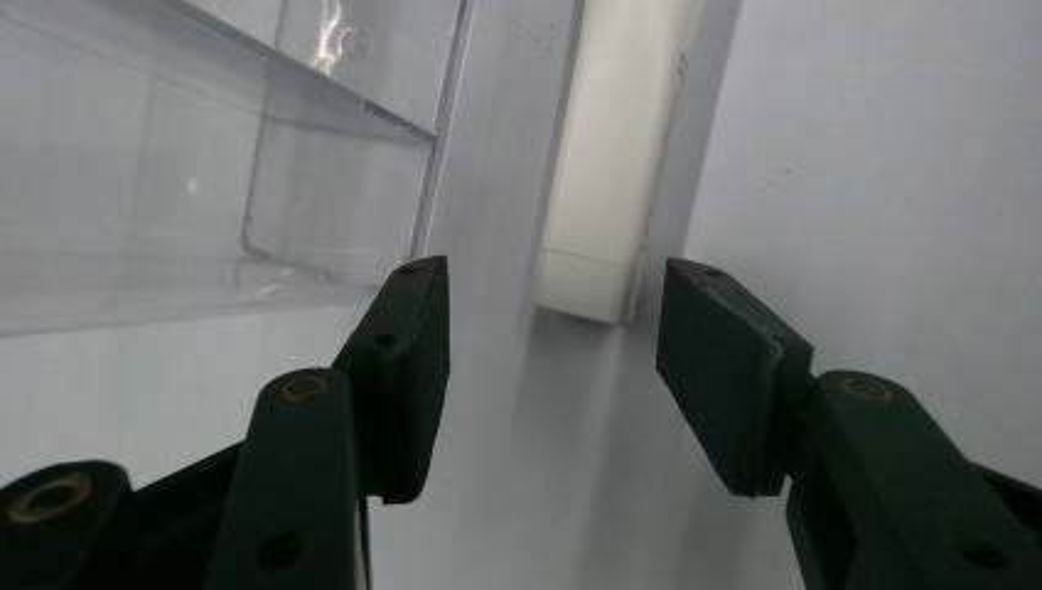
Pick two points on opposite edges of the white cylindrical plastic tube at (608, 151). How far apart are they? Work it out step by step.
Actual size ≈ 2.0 cm
Endpoints: (561, 141), (659, 163)
Size in the image = sqrt((659 - 561)^2 + (163 - 141)^2) = 100 px
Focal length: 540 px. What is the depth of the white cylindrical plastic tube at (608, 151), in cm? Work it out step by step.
Depth = focal length * actual size / size in the image = 540 * 2.0 / 100 = 10.8 cm
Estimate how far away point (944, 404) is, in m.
0.104
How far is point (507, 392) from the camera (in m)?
0.133
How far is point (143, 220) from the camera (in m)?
0.170
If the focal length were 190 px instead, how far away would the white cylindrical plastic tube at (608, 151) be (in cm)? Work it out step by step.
Depth = focal length * actual size / size in the image = 190 * 2.0 / 100 = 3.8 cm
